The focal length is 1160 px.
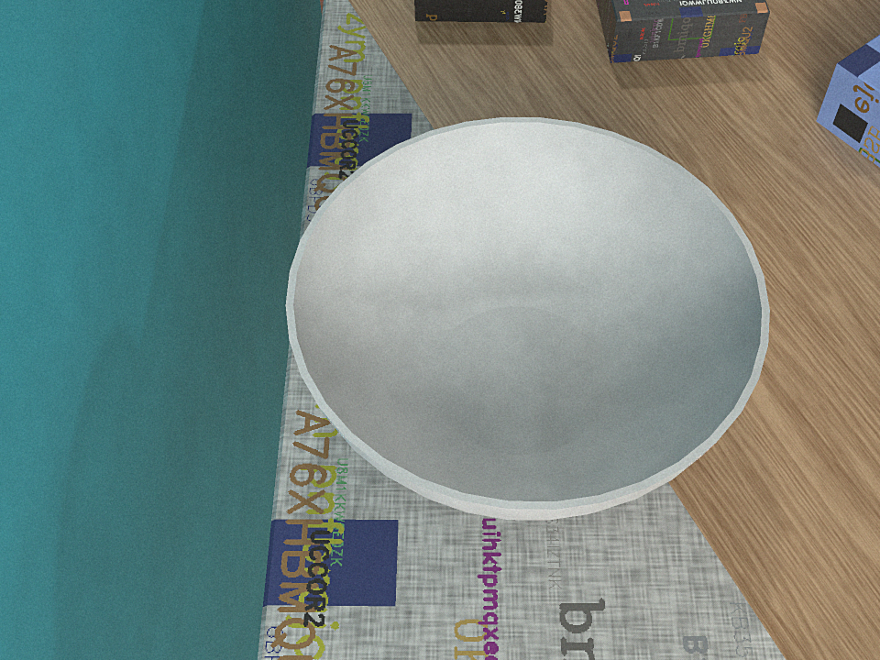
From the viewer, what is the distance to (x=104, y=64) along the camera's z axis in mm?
541

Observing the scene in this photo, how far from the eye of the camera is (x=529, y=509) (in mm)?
400

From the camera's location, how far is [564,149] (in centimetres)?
51.0

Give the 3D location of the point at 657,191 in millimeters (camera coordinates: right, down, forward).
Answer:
(93, -60, 500)

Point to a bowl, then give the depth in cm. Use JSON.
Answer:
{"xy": [527, 316], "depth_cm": 52.3}

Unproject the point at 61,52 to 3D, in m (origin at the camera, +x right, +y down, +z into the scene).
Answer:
(-0.156, -0.115, 0.482)

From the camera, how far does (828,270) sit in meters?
0.541

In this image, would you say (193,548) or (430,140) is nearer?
(430,140)

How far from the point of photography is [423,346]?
20.19 inches

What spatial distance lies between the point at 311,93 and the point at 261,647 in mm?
946

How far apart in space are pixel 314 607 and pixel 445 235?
0.572ft

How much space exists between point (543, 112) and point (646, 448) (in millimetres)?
210

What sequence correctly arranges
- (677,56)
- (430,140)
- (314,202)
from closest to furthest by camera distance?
(430,140), (314,202), (677,56)

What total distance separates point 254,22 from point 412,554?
59.8cm

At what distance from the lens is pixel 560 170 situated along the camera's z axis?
0.516 m

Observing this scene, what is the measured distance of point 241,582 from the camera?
2.918 feet

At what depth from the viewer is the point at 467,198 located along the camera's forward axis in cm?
52.2

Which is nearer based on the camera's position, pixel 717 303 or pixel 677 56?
pixel 717 303
